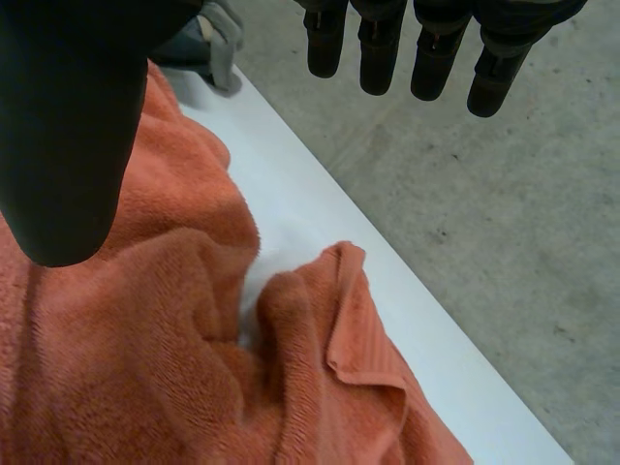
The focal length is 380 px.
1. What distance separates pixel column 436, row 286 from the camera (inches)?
23.8 inches
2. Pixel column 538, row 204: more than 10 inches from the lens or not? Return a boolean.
true
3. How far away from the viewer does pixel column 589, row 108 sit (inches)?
18.9 inches
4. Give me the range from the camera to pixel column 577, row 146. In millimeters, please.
492 millimeters
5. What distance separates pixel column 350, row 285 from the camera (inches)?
12.0 inches
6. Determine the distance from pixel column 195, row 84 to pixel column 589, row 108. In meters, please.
0.552 meters
